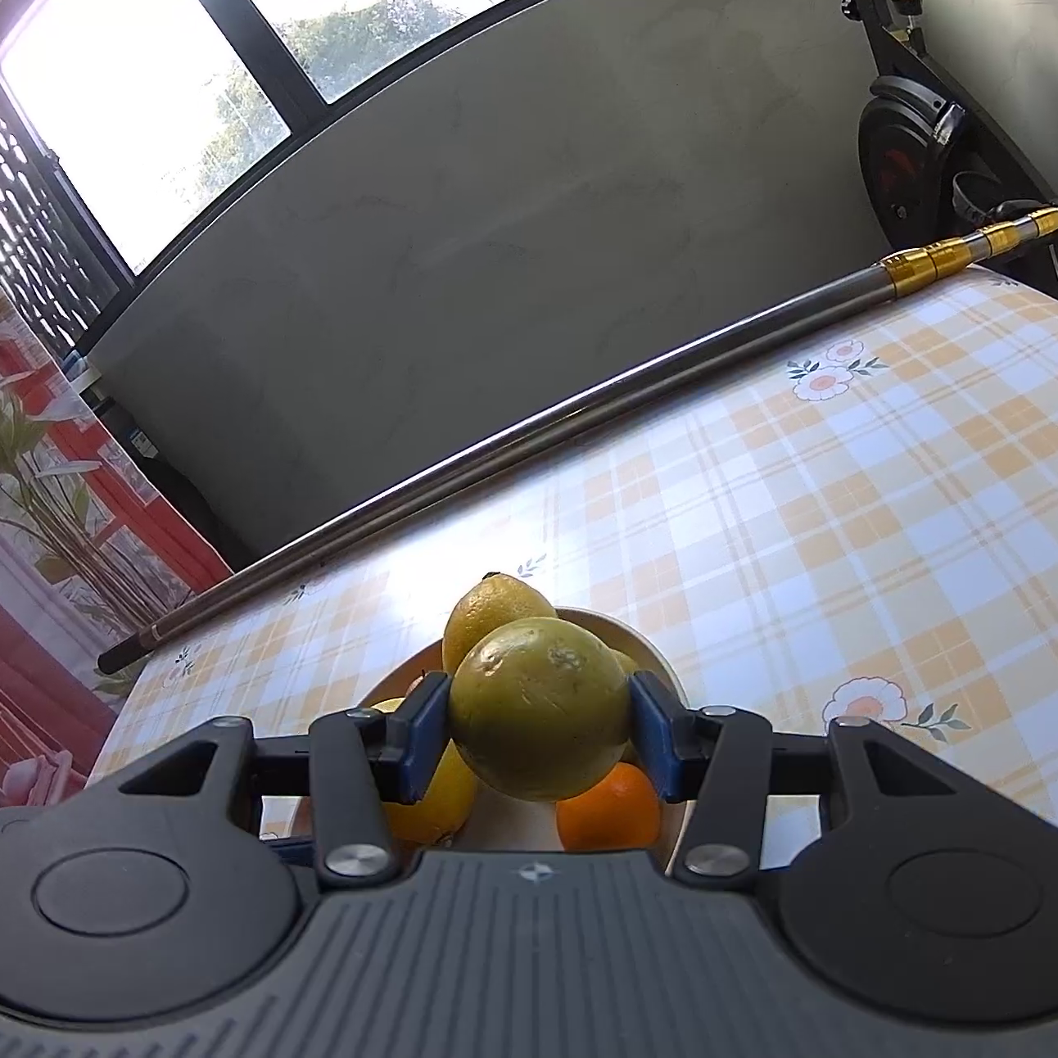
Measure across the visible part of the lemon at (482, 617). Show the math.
Actual span ≈ 4.1 cm
Edges: (442, 640), (533, 588)
Span in the image = √((533 - 442)² + (640 - 588)²) = 105 px
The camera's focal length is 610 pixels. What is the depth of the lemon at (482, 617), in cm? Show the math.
Distance from the camera = focal length × actual span / span in the image = 610 × 4.1 / 105 = 23.8 cm
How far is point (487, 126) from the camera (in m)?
1.111
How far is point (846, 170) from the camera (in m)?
1.106
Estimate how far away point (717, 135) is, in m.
1.098
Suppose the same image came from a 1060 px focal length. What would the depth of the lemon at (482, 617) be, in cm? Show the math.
Distance from the camera = focal length × actual span / span in the image = 1060 × 4.1 / 105 = 41.4 cm
